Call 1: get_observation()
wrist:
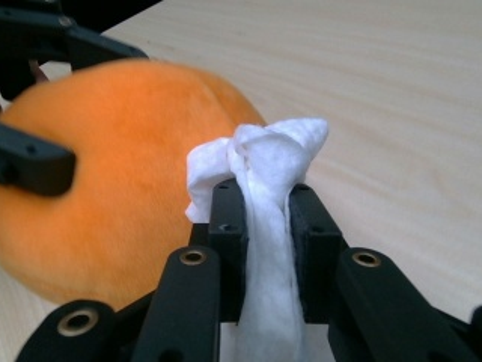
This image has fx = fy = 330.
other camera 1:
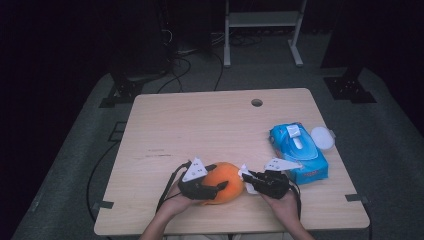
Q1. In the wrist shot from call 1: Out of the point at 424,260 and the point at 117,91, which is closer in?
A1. Closer: the point at 117,91

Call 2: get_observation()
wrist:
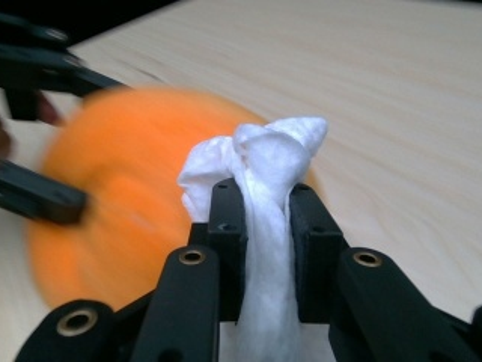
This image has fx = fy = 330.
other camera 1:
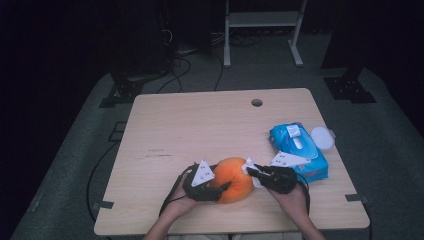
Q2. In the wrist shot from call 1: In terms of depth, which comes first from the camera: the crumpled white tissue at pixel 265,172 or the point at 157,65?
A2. Closer: the crumpled white tissue at pixel 265,172

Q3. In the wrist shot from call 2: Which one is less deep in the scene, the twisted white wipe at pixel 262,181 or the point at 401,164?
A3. The twisted white wipe at pixel 262,181.

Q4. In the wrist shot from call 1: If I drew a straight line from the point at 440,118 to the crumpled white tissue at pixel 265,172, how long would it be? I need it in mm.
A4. 164 mm or so.

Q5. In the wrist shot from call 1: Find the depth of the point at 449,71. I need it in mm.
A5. 235 mm or so.

